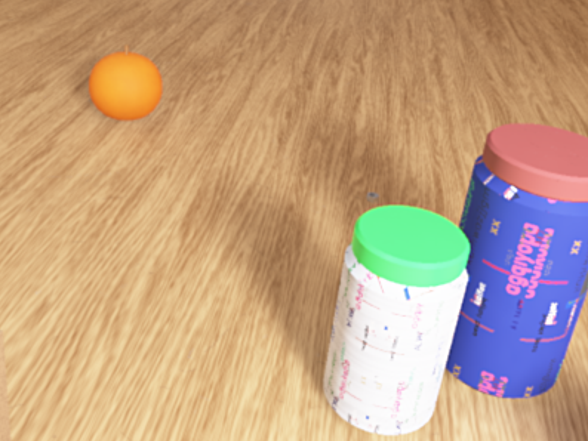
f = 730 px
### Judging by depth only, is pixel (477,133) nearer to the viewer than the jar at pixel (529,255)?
no

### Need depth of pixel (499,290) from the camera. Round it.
approximately 41 cm

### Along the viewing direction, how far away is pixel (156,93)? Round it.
approximately 72 cm

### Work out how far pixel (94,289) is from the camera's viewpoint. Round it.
approximately 50 cm

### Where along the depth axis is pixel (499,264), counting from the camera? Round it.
approximately 41 cm

